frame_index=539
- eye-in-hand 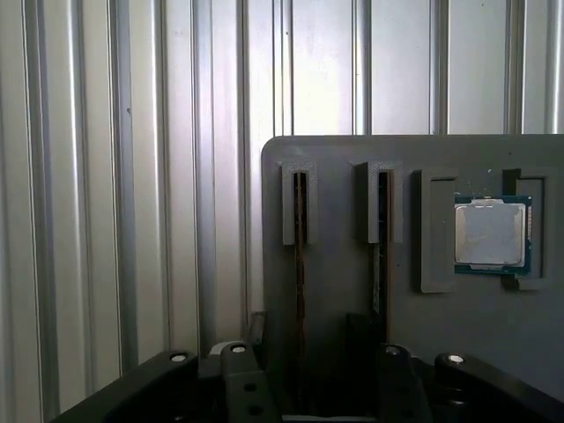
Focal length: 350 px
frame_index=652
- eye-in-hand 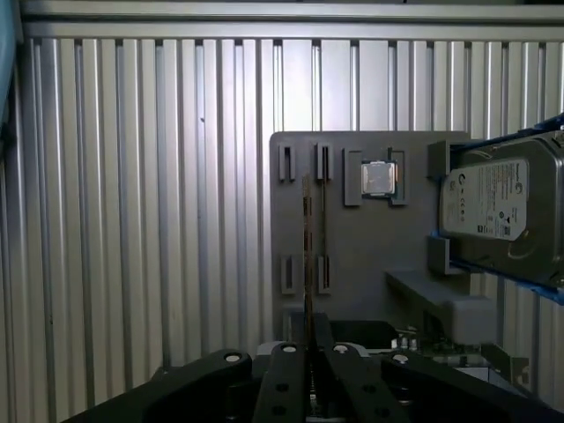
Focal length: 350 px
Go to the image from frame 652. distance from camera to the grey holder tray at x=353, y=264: 13.9 inches
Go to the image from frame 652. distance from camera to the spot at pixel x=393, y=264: 14.0 inches
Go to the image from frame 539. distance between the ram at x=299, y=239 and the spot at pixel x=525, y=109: 5.4 inches
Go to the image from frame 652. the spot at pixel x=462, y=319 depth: 8.7 inches
